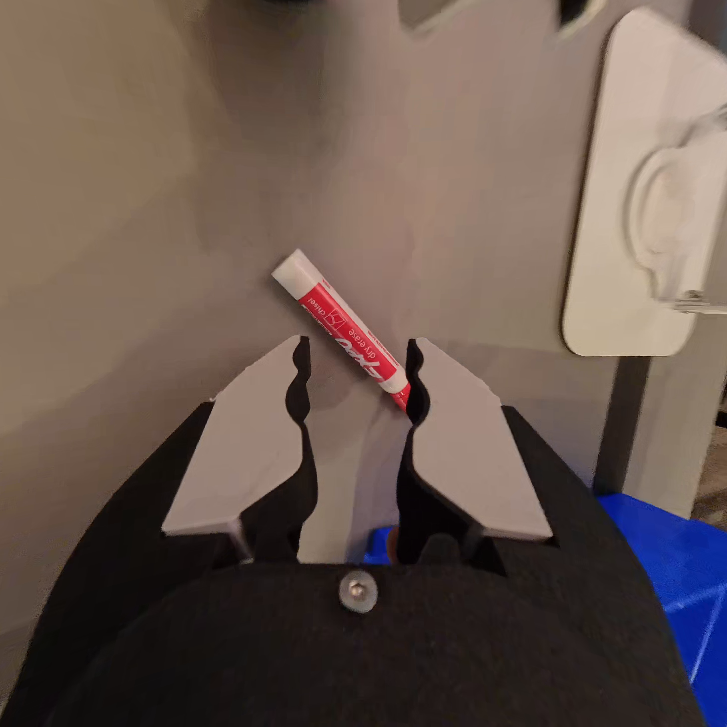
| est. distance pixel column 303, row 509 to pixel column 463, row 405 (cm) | 5.1 |
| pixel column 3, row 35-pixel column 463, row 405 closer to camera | pixel column 463, row 405 |
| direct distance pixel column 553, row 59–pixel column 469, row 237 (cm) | 12.0 |
